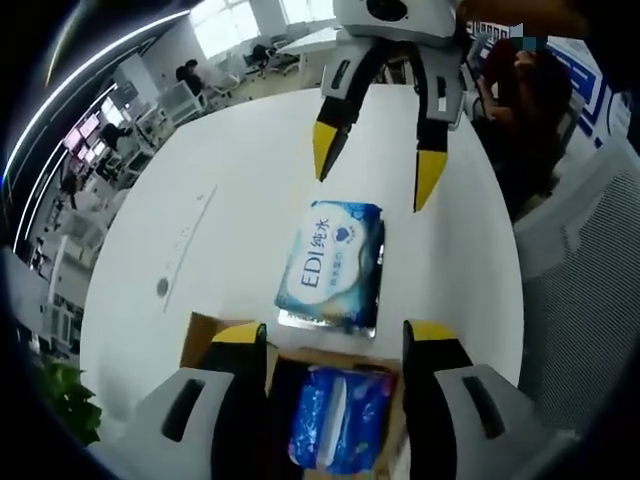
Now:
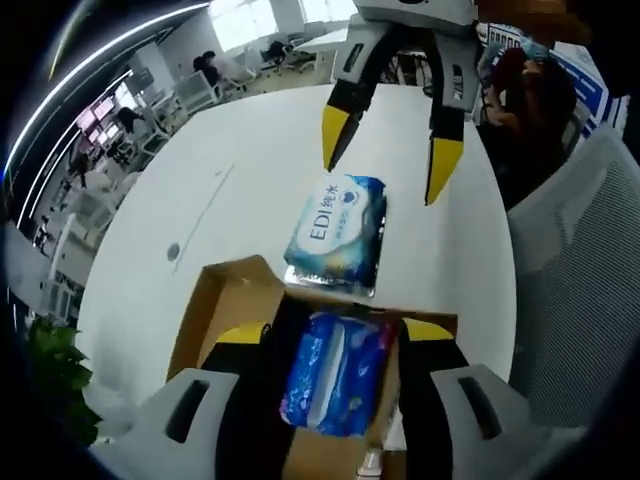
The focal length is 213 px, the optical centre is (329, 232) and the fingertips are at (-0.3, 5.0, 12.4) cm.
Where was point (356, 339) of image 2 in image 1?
[358, 392]
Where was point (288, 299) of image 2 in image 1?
[283, 360]
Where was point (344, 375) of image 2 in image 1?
[349, 426]
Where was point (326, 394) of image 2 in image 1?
[332, 440]
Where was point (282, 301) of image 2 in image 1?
[276, 364]
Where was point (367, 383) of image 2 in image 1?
[372, 428]
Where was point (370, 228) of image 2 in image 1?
[367, 265]
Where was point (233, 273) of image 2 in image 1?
[222, 324]
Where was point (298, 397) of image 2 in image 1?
[305, 442]
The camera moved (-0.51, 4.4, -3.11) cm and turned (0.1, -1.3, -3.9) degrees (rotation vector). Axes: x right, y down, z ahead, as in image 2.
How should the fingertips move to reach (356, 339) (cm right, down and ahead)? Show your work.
Match in image 1: (358, 392)
Lens distortion: too large to triangulate
Depth by eye: about 17.9 cm
Right of the camera: about 2.5 cm
Down from the camera: about 9.9 cm
From the fingertips = (right, down, depth) - fingertips = (2.5, 9.9, 17.9) - (-0.3, 5.0, 12.4) = (2.8, 4.9, 5.5) cm
Between the fingers? no
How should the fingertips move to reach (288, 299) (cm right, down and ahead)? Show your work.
Match in image 1: (283, 360)
Lens distortion: too large to triangulate
Depth by eye: about 18.3 cm
Right of the camera: about -3.7 cm
Down from the camera: about 6.0 cm
From the fingertips = (right, down, depth) - fingertips = (-3.7, 6.0, 18.3) - (-0.3, 5.0, 12.4) = (-3.4, 1.0, 5.9) cm
Between the fingers? no
